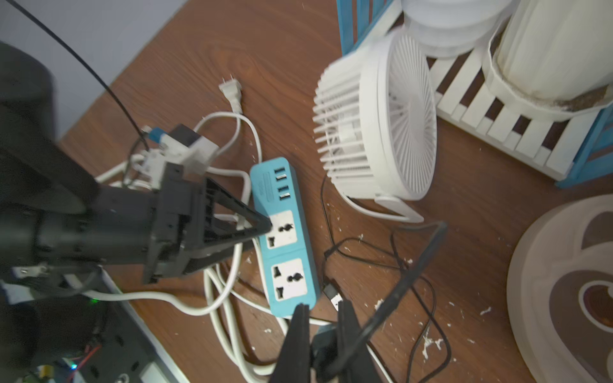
What's the spatial distance between the white desk fan seen at <391, 112> and the black USB plug seen at <332, 291>? Use cm. Answer in a sentence.
My estimate is 18.0 centimetres.
How distant is the white two-pin plug seen at <231, 90> from the power strip seen at <285, 231>? Use cm. Answer in a sentence.
They're about 21.3 centimetres apart.
The white desk fan seen at <391, 112> is how far from the camera? Use cm. Answer in a sentence.
Its depth is about 15.1 centimetres.
Compare the depth of the power strip seen at <285, 231> and the white two-pin plug seen at <231, 90>. Which is farther? Answer in a sentence.
The white two-pin plug is further away.
which of the spot at <340, 266> and the spot at <345, 352> does the camera see from farther away
Tell me briefly.
The spot at <340, 266>, by depth.
Which one is less deep in the scene, the spot at <392, 178> or the black USB plug seen at <332, 291>? Tell me briefly.
The spot at <392, 178>, it seems.
